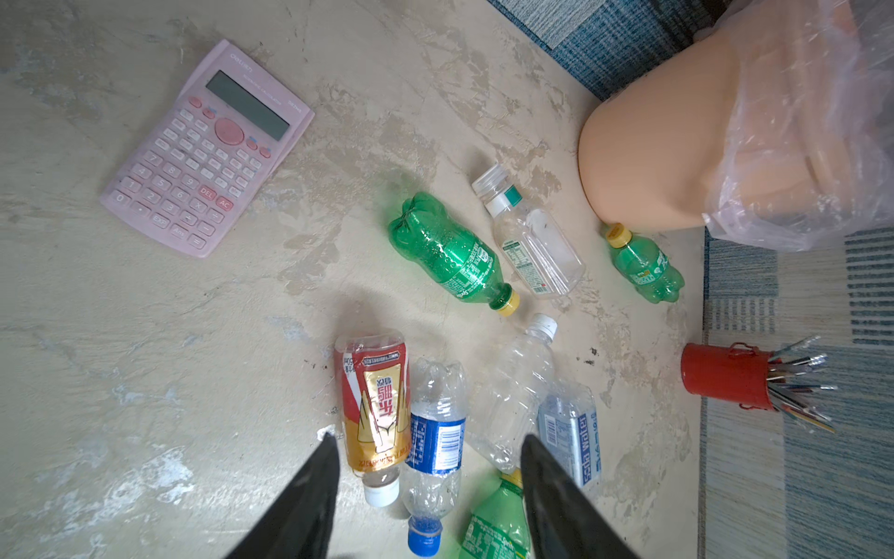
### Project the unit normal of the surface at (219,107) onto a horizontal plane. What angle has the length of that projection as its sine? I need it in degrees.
3 degrees

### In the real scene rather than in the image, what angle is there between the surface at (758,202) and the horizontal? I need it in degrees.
50 degrees

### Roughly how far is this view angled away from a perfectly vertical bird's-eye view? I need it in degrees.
32 degrees

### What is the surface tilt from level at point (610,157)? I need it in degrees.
85 degrees

